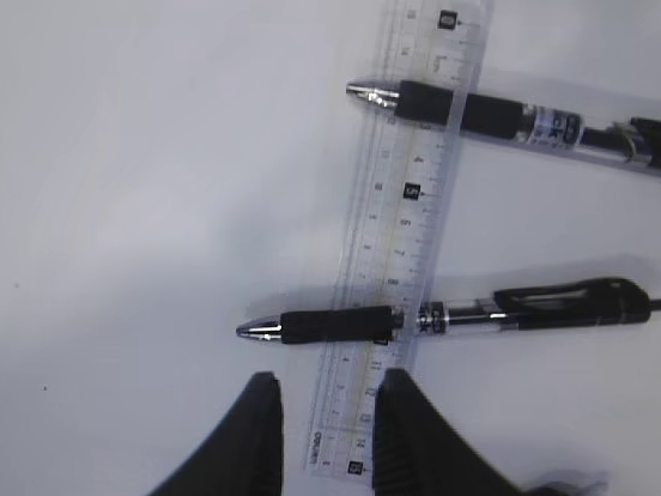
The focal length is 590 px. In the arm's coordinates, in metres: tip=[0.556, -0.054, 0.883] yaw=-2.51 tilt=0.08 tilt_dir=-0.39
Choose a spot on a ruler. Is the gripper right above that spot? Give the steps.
Ruler: at (431, 44)
Where the gripper would land: (328, 248)
Error right in the image ≈ 0.031 m
Error up in the image ≈ 0.066 m
Image right, in the arm's axes = (cos(yaw), sin(yaw)) = (cos(-2.51), sin(-2.51)) = (-0.807, -0.590)
Image up, in the arm's axes = (-sin(yaw), cos(yaw)) = (0.590, -0.807)
Move = error right × image right + error up × image up = 0.031 × (-0.807, -0.590) + 0.066 × (0.590, -0.807) = (0.014, -0.072) m
New position = tip + move = (0.556, -0.054) + (0.014, -0.072) = (0.570, -0.126) m
Length of the move = √(0.014² + (-0.072)²) = 0.073 m
Lined up (within 0.02 m)? 0.073 ≥ 0.02, so no
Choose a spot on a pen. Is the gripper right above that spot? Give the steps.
Pen: at (602, 300)
Where the gripper would land: (328, 248)
Error right in the image ≈ 0.091 m
Error up in the image ≈ -0.012 m
Image right, in the arm's axes = (cos(yaw), sin(yaw)) = (cos(-2.51), sin(-2.51)) = (-0.807, -0.590)
Image up, in the arm's axes = (-sin(yaw), cos(yaw)) = (0.590, -0.807)
Move = error right × image right + error up × image up = 0.091 × (-0.807, -0.590) + (-0.012) × (0.590, -0.807) = (-0.081, -0.044) m
New position = tip + move = (0.556, -0.054) + (-0.081, -0.044) = (0.475, -0.098) m
Length of the move = √((-0.081)² + (-0.044)²) = 0.092 m
Lined up (within 0.02 m)? 0.092 ≥ 0.02, so no
